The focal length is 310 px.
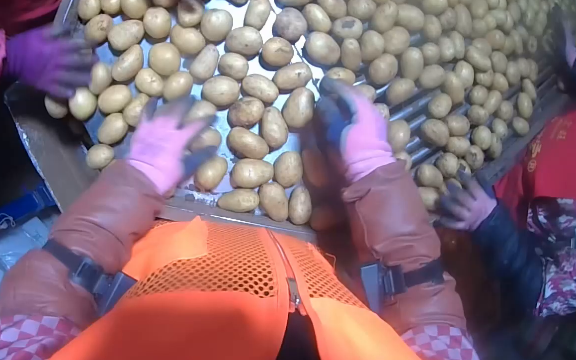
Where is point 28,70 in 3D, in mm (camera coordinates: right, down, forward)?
(-413, -184, 341)

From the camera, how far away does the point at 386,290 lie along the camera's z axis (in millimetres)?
349

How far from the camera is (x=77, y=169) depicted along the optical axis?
666 millimetres

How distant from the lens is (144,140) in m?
0.417

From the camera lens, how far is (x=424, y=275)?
1.115 feet

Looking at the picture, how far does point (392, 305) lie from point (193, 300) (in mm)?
244

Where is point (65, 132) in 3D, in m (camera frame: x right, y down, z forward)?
(-0.565, -0.123, 0.630)

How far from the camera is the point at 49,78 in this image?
0.368 meters

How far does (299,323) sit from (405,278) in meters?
0.190

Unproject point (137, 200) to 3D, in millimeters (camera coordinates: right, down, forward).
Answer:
(-196, 28, 367)

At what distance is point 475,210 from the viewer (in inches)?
20.61

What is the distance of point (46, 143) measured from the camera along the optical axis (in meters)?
0.567

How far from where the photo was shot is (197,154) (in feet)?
1.535

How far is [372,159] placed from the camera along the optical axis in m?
0.383

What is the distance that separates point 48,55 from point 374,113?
509 millimetres
